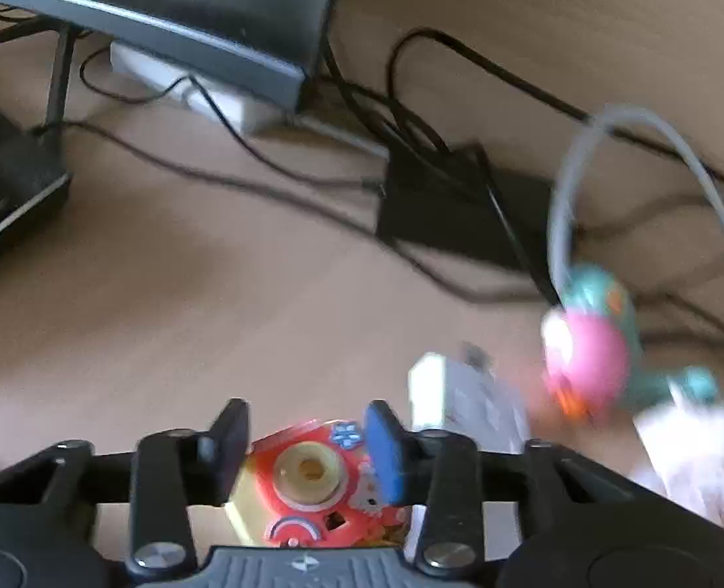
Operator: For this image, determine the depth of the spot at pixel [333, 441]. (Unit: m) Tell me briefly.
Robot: Roughly 0.126 m.
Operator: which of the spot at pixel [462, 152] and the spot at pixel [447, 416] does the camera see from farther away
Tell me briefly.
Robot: The spot at pixel [462, 152] sits farther back.
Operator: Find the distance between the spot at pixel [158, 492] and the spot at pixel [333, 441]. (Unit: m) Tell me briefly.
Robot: Close to 0.063 m.
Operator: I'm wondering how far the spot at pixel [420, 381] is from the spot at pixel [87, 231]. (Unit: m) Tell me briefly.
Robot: approx 0.183 m
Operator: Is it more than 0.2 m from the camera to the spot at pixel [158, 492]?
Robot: No.
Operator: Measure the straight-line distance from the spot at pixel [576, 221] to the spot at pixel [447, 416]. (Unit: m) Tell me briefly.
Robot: Estimated: 0.170 m.
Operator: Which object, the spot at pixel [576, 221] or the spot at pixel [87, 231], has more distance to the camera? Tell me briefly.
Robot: The farther one is the spot at pixel [576, 221].
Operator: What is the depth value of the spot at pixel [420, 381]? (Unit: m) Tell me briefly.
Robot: Roughly 0.195 m from the viewpoint.
